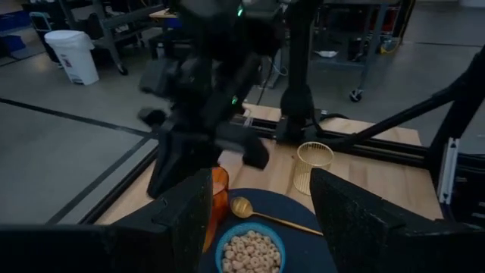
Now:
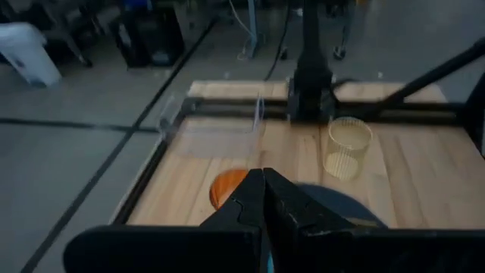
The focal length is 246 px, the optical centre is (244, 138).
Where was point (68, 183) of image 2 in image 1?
[82, 174]
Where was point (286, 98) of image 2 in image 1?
[277, 122]
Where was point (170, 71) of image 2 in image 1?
hidden
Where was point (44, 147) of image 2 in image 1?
[69, 138]
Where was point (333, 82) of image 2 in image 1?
[321, 114]
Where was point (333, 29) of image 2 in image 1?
[354, 72]
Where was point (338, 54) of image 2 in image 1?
[354, 97]
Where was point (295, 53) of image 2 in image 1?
[313, 89]
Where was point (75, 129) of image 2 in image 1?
[99, 127]
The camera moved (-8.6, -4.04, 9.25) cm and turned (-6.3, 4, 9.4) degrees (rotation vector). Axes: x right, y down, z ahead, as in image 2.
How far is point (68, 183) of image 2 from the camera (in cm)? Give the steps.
Match in image 1: (82, 174)
Lens distortion: small
Corrected for the turn = (82, 174) rotated by (6.3, -4, -9.4) degrees = (65, 176)
Parallax in y = 176 - 183 = -7 px, too small to triangulate
Estimated depth ≈ 177.9 cm
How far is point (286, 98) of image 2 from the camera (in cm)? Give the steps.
Match in image 1: (277, 122)
Lens distortion: small
Corrected for the turn = (277, 122) rotated by (6.3, -4, -9.4) degrees = (255, 91)
Parallax in x = 255 - 286 = -31 px
Pixels from centre = 255 - 244 = 11 px
Depth = (focal length · move right - pixels from centre · move ahead) / parallax = (246 · (-8.6) - 11 · 9.25) / (-31) = (-2115.6 - 101.75) / (-31) = -2217.35 / (-31) = 71.5 cm
